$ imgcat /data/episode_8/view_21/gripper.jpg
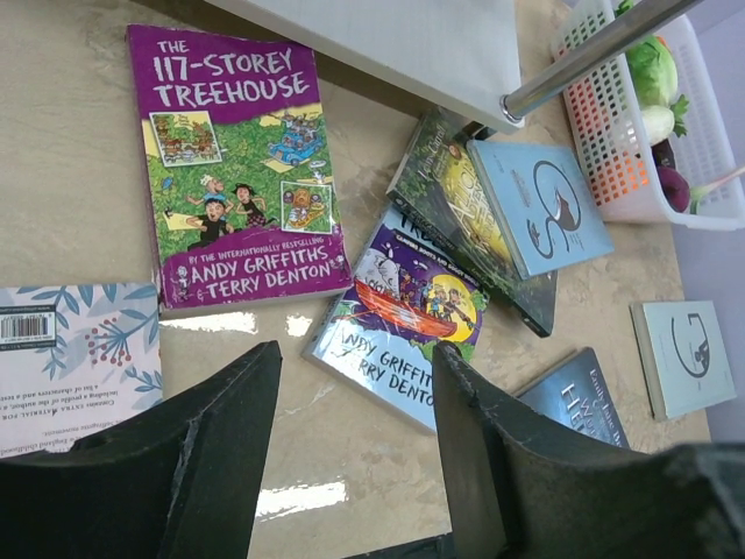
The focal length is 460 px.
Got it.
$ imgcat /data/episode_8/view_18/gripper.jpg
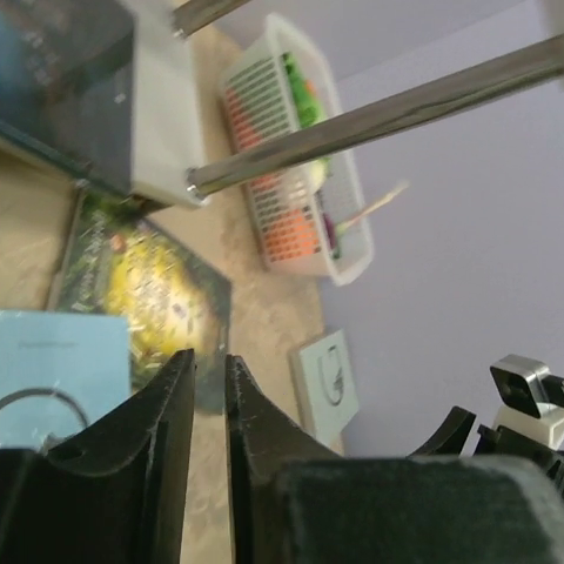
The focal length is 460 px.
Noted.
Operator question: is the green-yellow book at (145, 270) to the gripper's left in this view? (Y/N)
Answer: Y
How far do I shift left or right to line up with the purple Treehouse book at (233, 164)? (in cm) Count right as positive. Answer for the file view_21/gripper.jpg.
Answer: -9.2
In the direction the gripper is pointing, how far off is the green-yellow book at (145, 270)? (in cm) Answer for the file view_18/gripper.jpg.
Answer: 19.2
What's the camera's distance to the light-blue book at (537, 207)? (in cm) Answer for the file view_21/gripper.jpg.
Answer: 48.1
